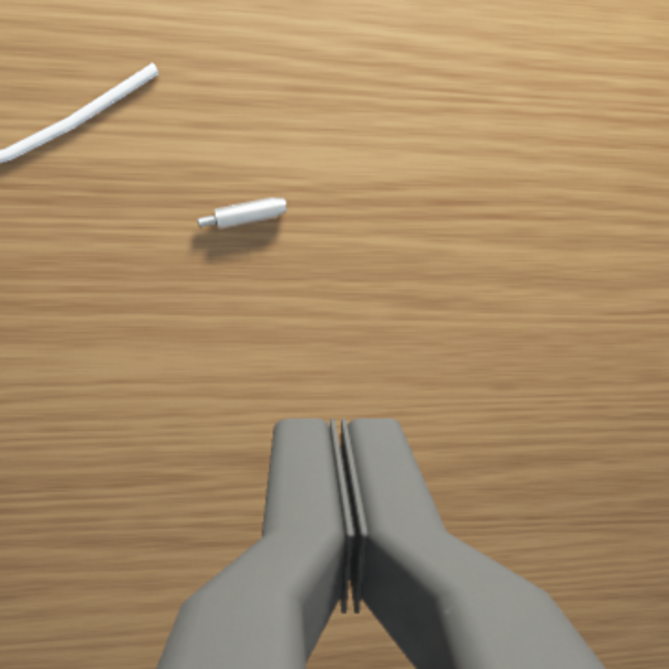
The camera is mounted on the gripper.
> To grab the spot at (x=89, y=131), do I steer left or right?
Left
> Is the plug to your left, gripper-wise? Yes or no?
Yes
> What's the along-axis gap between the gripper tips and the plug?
282 millimeters
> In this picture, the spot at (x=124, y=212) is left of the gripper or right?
Left
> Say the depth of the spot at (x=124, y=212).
380 millimeters
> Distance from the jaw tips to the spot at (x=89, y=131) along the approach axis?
294 millimeters
